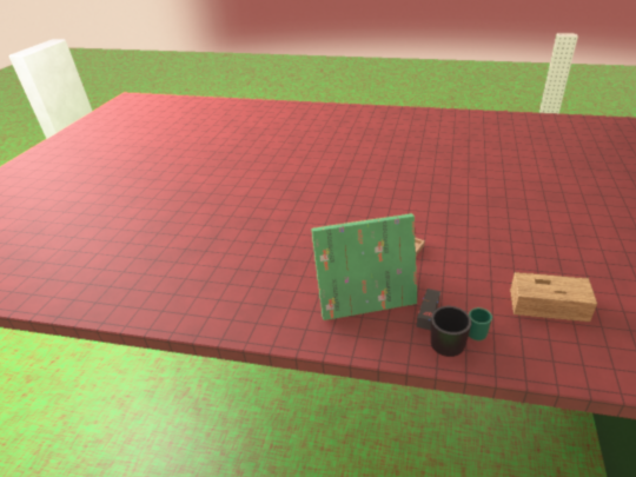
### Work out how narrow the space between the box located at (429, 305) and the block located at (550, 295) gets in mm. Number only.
118

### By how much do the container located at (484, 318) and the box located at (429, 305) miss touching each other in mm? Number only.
52

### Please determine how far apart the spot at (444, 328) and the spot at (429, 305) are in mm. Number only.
43

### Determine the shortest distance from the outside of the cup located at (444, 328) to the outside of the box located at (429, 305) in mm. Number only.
7

